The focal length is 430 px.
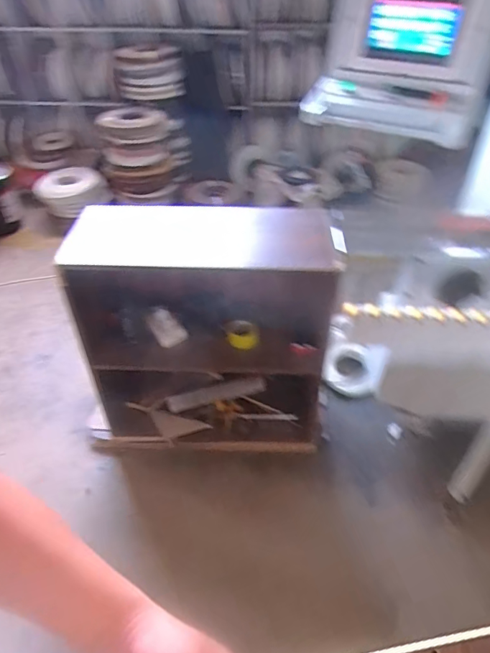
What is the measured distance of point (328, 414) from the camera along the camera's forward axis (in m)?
1.88

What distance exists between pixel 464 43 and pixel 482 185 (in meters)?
0.58

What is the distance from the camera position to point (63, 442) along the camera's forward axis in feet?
5.85

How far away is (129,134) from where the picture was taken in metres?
2.61

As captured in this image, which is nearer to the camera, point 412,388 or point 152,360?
point 152,360

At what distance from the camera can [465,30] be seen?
125.8 centimetres

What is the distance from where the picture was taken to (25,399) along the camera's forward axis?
75.06 inches

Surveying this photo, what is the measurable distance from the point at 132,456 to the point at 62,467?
288 mm

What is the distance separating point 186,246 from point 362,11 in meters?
0.96

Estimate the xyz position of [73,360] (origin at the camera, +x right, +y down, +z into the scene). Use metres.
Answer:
(-0.814, 0.163, 2.054)

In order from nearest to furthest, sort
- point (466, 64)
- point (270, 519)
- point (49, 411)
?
point (466, 64) < point (270, 519) < point (49, 411)

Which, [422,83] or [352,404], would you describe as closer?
[422,83]

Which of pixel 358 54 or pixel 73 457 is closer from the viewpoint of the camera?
pixel 358 54

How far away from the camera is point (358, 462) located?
1747 millimetres

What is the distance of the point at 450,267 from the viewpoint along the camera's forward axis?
1.25m

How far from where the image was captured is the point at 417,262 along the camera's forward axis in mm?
1267

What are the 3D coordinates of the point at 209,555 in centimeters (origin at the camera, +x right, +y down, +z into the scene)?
(-12.8, 81.7, 158.4)

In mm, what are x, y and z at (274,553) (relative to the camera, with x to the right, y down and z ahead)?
(102, 804, 1575)

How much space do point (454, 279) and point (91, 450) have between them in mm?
1466

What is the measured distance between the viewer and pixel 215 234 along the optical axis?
1.51m

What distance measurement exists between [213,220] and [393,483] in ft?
3.89

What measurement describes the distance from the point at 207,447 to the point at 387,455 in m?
0.71

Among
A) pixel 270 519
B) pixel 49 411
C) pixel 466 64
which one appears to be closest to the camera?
pixel 466 64
